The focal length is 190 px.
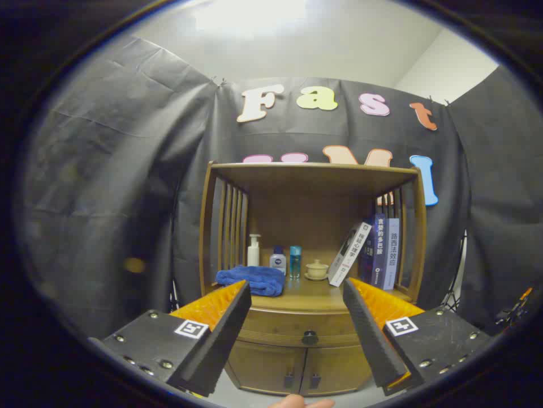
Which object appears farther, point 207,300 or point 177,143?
point 177,143

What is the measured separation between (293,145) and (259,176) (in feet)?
1.479

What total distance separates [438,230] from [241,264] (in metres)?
0.956

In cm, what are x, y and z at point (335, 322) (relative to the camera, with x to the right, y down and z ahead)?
(13.1, 30.5, 31.8)

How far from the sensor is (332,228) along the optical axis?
0.706 meters

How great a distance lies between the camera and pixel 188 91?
857 millimetres

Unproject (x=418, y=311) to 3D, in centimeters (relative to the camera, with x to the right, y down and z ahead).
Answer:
(7.8, 6.9, 6.0)

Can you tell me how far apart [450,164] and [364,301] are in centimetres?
121.4

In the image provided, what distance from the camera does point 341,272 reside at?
50.8 cm

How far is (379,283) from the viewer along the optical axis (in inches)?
17.34

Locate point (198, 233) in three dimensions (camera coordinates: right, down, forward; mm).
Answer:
(-351, 152, 822)

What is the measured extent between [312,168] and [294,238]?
39.1 cm

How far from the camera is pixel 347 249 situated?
54.7 centimetres

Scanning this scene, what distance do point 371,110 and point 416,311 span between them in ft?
3.935

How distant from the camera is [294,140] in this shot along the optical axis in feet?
2.927

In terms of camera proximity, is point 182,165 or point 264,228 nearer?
point 264,228

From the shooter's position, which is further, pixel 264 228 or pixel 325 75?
pixel 325 75

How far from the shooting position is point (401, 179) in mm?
424

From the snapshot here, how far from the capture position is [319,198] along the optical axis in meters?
0.740

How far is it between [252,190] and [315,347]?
0.623 m

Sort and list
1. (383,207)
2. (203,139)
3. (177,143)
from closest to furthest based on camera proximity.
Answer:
(383,207)
(177,143)
(203,139)

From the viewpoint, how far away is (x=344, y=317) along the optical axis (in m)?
0.317

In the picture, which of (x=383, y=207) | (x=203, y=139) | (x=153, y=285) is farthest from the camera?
(x=203, y=139)
